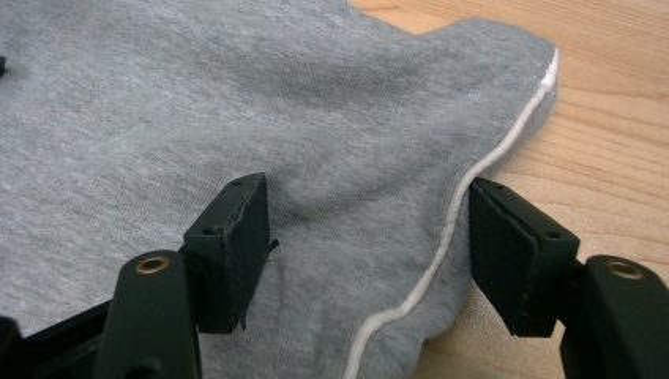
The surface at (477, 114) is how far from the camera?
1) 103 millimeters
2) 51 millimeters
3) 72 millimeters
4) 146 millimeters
1
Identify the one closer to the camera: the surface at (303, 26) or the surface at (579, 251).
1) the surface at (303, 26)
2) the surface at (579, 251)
2
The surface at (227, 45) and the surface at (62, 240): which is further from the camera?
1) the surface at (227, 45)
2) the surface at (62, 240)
1
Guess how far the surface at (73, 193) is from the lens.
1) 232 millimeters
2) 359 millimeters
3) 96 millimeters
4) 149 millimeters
3
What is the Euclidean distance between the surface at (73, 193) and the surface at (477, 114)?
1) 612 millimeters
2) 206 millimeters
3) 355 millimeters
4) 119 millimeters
4
